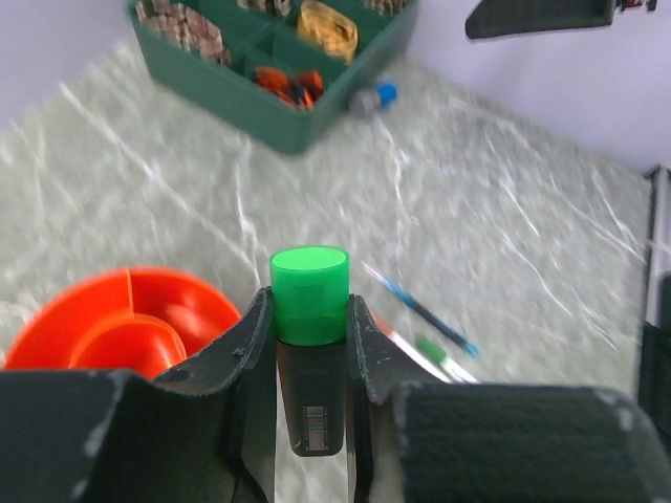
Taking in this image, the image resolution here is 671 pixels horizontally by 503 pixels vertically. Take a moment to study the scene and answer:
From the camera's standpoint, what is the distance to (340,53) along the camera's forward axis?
1.580 feet

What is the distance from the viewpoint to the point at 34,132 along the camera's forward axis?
425 millimetres

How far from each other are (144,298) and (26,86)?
308 mm

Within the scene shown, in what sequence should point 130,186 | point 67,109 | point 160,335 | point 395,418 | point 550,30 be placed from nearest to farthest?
point 395,418 < point 550,30 < point 160,335 < point 130,186 < point 67,109

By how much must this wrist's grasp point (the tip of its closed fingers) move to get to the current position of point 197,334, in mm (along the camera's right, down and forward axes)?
(-101, 46, 171)

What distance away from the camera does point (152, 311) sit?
0.309 metres

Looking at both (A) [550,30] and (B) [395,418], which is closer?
(B) [395,418]

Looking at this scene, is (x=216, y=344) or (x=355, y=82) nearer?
(x=216, y=344)

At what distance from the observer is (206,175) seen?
0.440 metres

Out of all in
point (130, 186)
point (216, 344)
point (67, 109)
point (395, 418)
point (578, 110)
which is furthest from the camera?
point (578, 110)

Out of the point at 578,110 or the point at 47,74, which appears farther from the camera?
the point at 578,110

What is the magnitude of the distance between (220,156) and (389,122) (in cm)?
22.0

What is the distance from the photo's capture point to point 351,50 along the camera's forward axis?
48.9cm

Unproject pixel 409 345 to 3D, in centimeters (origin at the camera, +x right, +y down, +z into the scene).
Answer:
(7.1, 8.6, 38.7)

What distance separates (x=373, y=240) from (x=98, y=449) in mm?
412

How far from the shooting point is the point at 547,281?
18.15 inches

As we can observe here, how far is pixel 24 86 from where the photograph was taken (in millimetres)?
424

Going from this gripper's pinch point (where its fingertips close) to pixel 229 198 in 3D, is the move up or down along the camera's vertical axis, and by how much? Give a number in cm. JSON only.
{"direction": "up", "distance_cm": 7.6}

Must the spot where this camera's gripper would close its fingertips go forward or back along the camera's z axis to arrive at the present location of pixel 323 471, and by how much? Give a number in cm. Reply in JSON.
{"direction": "forward", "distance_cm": 18.2}

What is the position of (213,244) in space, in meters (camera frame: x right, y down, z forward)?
(-0.119, -0.009, 0.405)

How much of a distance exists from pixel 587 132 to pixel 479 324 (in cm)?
36.2

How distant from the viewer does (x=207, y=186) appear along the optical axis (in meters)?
0.435

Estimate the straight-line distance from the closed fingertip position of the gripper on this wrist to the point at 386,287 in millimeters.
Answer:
275

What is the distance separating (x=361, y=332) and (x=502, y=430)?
2.88 inches

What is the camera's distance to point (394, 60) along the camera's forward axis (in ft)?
1.944

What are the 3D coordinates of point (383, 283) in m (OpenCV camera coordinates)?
(0.050, 0.030, 0.418)

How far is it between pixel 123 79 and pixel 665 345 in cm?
68.3
